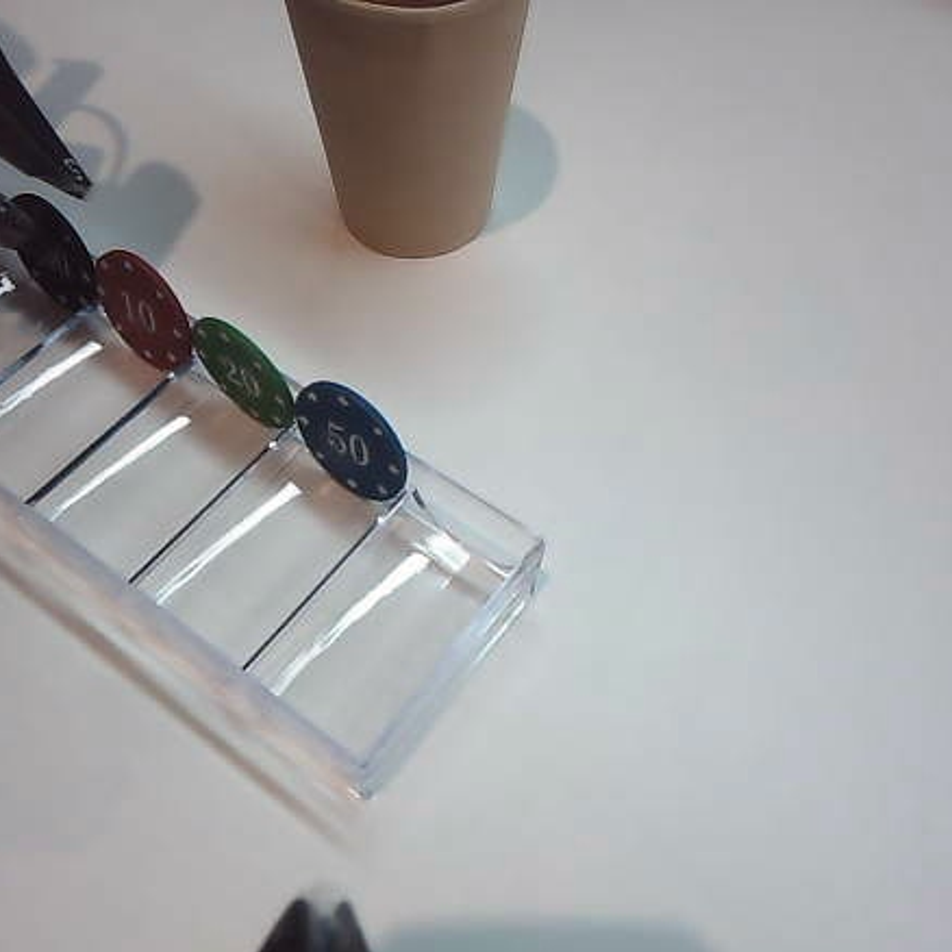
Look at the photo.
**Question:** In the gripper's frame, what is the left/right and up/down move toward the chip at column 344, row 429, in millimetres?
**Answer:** Left 13 millimetres, down 36 millimetres.

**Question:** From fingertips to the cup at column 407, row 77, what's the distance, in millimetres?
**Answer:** Approximately 231 millimetres.

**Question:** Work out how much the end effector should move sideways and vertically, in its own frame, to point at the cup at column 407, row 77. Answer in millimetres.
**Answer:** Right 3 millimetres, up 44 millimetres.

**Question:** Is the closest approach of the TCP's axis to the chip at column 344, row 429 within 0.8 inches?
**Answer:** No.

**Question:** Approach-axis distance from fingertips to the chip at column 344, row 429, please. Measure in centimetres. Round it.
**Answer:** Approximately 18 centimetres.

